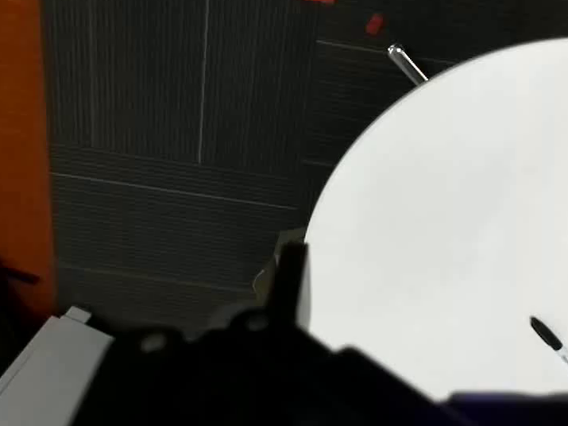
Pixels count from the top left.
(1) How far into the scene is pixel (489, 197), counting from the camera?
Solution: 0.62m
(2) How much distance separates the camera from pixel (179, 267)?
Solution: 1.54m
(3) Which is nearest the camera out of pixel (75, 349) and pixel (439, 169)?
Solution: pixel (439, 169)
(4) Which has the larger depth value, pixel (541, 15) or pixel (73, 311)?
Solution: pixel (73, 311)
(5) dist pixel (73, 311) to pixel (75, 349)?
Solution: 0.13m
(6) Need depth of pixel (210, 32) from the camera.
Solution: 1.29m
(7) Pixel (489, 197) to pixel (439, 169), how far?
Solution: 0.07m
